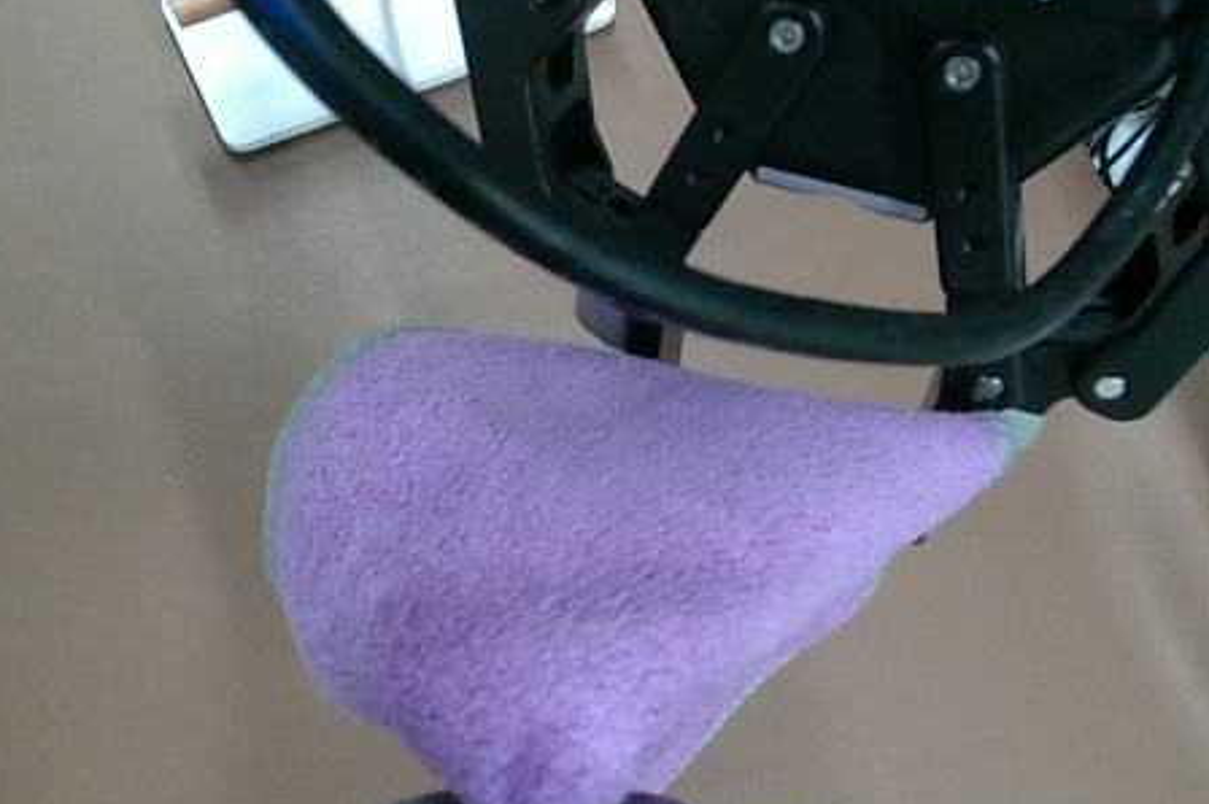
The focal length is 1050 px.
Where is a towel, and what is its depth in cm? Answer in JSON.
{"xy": [546, 554], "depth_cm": 13.1}
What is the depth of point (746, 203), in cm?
60.6
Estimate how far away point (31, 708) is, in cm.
46.6
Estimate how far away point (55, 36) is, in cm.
56.7
